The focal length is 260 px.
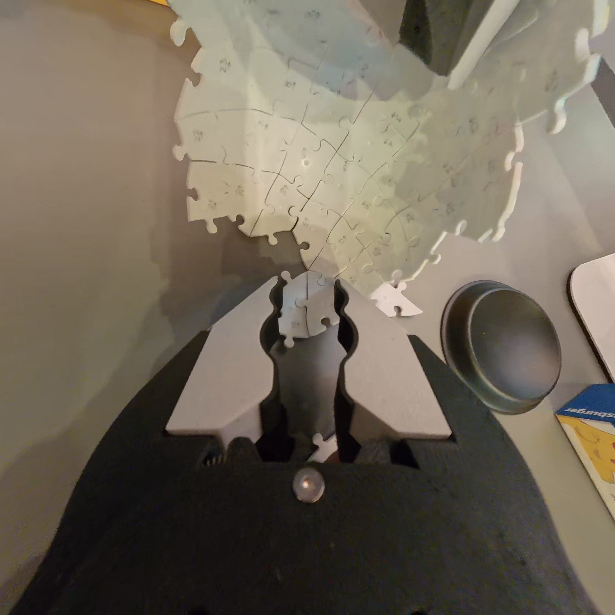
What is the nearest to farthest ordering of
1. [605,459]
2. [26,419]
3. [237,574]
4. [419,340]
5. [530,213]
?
1. [237,574]
2. [419,340]
3. [26,419]
4. [605,459]
5. [530,213]

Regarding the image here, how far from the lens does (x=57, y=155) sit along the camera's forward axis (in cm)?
14.3

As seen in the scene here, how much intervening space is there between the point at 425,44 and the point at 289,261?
11.4 centimetres

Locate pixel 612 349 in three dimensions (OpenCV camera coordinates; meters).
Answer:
(0.233, 0.032, 0.197)

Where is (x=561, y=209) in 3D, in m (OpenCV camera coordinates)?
(0.224, -0.087, 0.228)

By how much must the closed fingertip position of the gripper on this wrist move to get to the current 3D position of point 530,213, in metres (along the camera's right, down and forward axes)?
(0.188, -0.065, 0.065)

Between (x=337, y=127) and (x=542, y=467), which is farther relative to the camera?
(x=542, y=467)

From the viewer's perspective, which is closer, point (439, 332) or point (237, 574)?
point (237, 574)

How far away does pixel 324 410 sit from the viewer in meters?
0.144

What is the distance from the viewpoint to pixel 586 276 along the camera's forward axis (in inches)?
8.26

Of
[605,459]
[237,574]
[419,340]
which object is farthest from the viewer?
[605,459]

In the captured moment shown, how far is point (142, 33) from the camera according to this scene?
0.173 meters

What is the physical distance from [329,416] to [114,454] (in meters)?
0.106

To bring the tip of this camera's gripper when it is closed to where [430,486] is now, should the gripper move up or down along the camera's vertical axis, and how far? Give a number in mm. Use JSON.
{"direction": "down", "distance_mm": 49}

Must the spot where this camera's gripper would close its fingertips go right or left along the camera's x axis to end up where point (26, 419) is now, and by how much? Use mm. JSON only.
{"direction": "left", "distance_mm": 124}

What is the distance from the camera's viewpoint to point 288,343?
144 millimetres

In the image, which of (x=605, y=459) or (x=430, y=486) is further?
(x=605, y=459)

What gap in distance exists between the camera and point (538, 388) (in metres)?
0.164

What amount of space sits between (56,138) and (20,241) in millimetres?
64

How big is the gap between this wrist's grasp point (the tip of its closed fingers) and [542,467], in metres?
0.191

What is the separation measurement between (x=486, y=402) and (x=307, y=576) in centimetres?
16.9

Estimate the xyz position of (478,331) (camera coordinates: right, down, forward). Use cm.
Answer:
(10.9, 1.5, 16.4)

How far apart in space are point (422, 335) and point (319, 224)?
0.321 feet

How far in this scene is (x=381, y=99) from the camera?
115mm

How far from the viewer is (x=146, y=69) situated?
6.61 inches

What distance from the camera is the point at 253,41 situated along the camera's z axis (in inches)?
4.04

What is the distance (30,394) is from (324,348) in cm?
14.1
